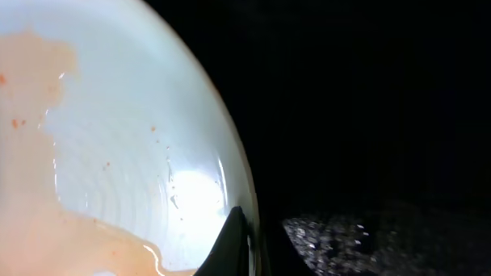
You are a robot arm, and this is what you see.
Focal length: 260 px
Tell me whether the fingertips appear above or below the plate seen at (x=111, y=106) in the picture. In the picture, the fingertips are below the plate seen at (x=111, y=106).
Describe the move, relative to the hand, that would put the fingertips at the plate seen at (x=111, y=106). That's 5.1 centimetres left, 3.8 centimetres up and 2.1 centimetres forward.
